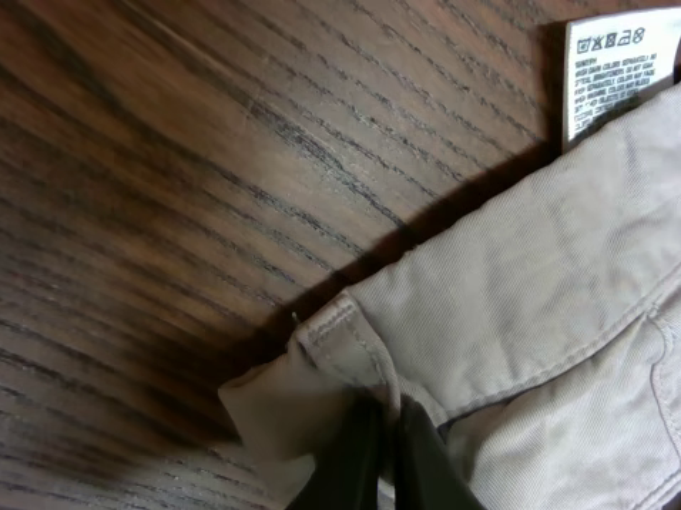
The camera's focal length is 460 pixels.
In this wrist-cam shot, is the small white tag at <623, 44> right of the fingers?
yes
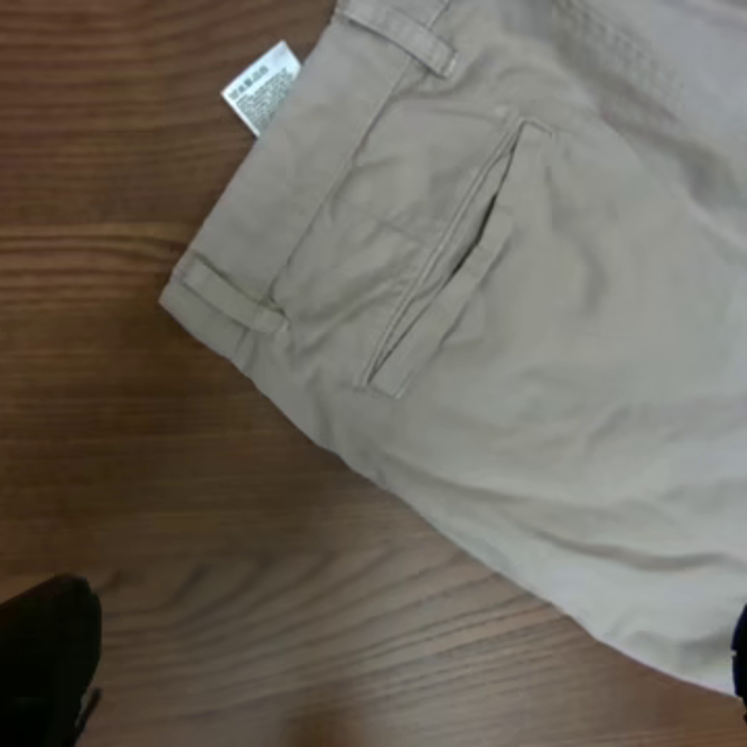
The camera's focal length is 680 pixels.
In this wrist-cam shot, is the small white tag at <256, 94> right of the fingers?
no
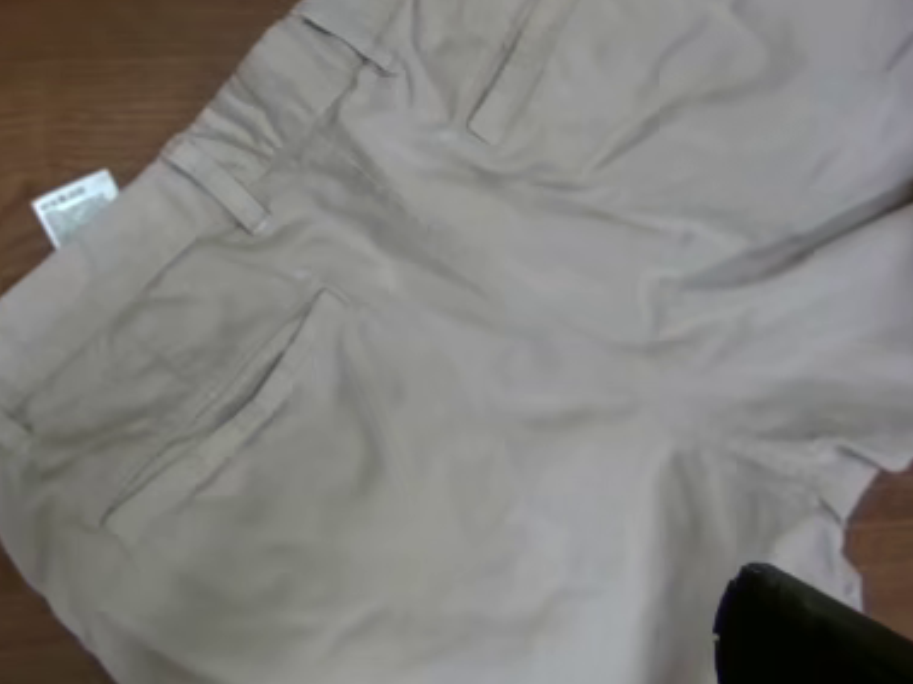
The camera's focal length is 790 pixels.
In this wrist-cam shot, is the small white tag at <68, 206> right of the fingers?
no
